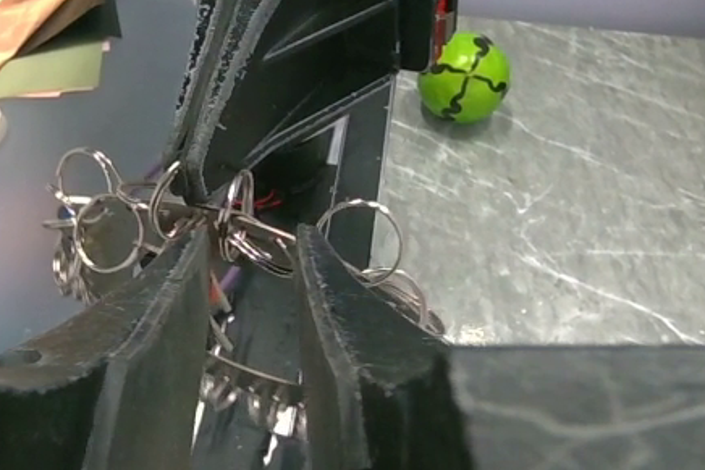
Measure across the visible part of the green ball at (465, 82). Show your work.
True size ≈ 7.6 cm
Edges: (439, 115), (495, 47)
Size in pixels = √((495 − 439)² + (115 − 47)²) = 88 px
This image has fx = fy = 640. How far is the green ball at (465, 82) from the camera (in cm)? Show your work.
Depth = focal length × true size / size in pixels = 640 × 7.6 / 88 = 55.3 cm
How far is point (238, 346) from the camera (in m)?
0.470
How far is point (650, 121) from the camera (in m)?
0.593
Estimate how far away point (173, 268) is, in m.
0.113
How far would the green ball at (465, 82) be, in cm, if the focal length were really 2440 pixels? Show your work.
Depth = focal length × true size / size in pixels = 2440 × 7.6 / 88 = 210.7 cm
